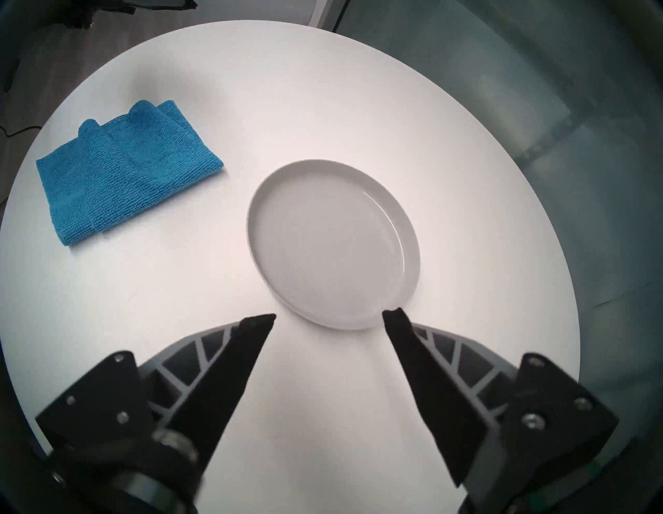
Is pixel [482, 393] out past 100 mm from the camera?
No.

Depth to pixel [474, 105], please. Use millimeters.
700 mm.

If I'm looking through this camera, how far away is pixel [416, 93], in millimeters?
497 mm.

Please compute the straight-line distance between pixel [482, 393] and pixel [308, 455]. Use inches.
6.9 in.

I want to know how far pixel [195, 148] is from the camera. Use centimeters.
22.7 cm.

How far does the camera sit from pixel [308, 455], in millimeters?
176 mm.

